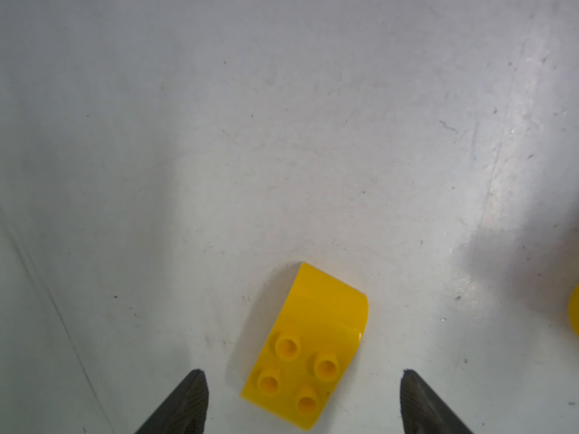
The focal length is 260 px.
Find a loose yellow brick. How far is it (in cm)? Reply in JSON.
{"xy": [307, 350], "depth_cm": 9.5}
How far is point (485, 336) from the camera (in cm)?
11.0
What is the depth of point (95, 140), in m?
0.106
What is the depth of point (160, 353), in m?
0.121
